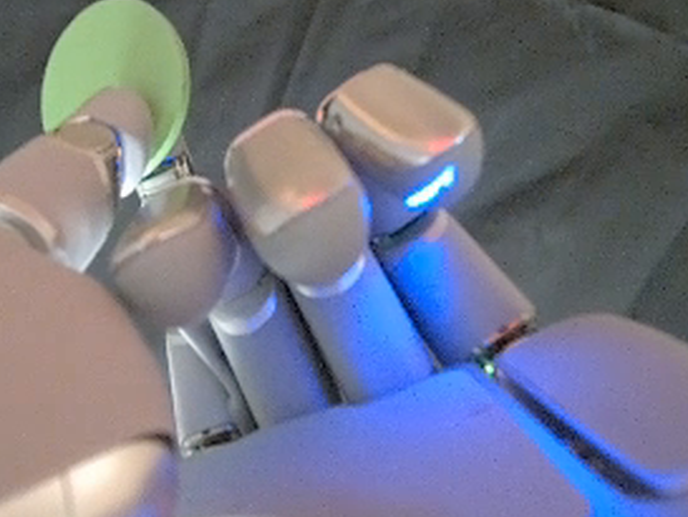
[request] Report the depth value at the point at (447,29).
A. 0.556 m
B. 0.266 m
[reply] A. 0.556 m
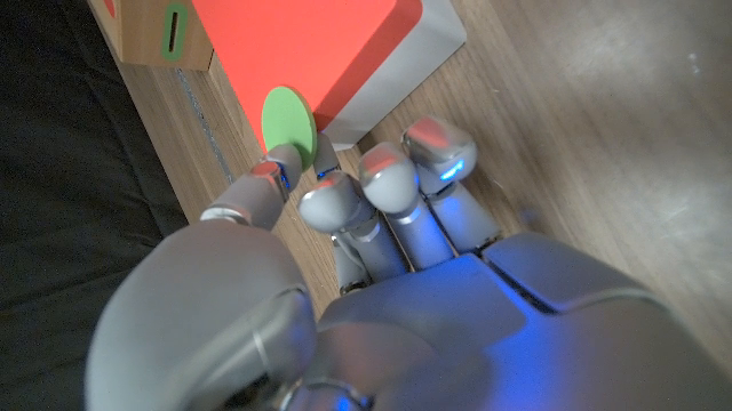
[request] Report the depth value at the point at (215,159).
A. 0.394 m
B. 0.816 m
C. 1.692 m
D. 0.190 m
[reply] A. 0.394 m
